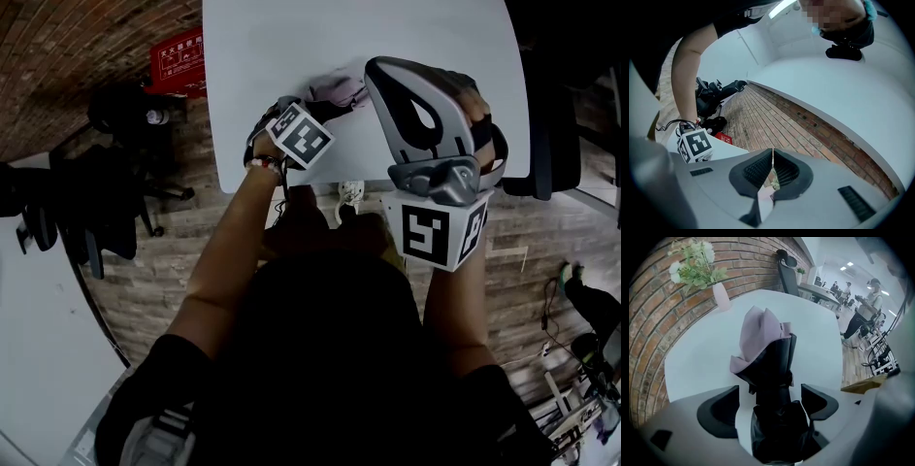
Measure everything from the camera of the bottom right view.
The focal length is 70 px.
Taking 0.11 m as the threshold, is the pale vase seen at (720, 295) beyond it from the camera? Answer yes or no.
Yes

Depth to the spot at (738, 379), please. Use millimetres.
121 mm

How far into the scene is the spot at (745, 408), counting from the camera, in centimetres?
9.4 cm

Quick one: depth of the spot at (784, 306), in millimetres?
294 mm

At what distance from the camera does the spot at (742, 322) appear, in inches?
8.5 in

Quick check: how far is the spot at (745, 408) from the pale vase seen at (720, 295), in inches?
16.0 in

